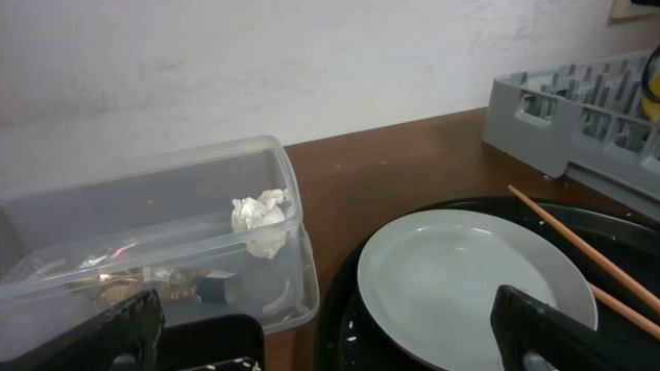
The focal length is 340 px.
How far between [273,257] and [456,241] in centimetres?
20.1

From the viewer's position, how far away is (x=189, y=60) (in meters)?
0.522

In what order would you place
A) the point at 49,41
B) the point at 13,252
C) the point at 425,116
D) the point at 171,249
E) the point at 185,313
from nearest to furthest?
the point at 171,249 → the point at 185,313 → the point at 13,252 → the point at 49,41 → the point at 425,116

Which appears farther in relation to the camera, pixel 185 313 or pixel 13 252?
pixel 13 252

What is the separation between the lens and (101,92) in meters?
0.508

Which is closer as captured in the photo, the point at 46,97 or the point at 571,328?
the point at 571,328

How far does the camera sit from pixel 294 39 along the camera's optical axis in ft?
1.810

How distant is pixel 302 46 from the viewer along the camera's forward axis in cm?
56.0

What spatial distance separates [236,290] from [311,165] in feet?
1.057

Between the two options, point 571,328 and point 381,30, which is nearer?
point 571,328

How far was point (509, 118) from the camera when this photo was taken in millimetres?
511

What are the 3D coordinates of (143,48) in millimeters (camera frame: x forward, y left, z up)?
(498, 276, 203)

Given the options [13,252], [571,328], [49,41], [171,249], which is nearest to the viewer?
[571,328]

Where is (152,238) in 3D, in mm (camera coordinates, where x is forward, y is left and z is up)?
(406, 214, -64)

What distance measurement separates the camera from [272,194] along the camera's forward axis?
14.05 inches

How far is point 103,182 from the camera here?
36.9cm

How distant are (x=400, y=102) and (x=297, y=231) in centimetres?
48.2

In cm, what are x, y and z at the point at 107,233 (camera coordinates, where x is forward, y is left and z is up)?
(40.3, 26.7, -5.8)

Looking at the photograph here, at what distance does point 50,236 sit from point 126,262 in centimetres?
24.5

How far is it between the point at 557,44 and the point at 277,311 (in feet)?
2.551

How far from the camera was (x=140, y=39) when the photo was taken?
1.612 ft

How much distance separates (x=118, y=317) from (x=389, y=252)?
0.288 m

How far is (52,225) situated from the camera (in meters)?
0.377
